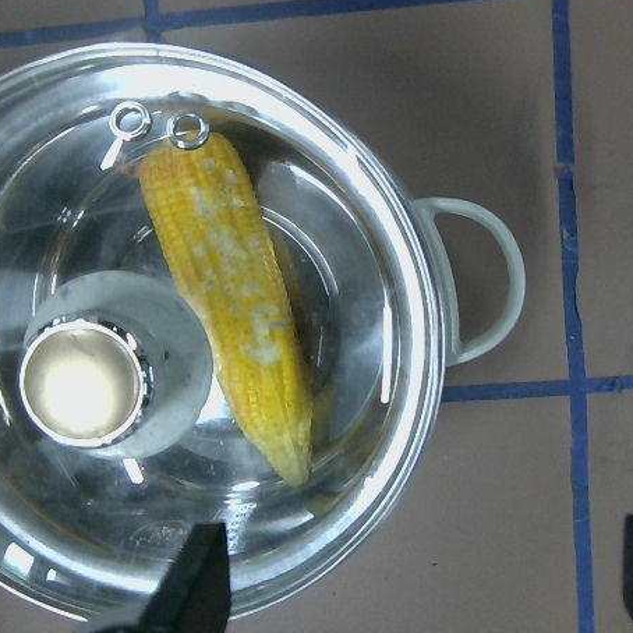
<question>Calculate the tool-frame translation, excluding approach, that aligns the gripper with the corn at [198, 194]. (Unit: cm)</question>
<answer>left by 9.5; up by 9.4</answer>
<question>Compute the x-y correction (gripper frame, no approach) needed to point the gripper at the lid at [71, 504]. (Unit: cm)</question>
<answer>left by 15.8; down by 5.4</answer>
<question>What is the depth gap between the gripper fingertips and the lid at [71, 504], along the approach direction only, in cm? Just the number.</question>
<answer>14.6</answer>
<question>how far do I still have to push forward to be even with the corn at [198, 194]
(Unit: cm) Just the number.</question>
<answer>15.2</answer>
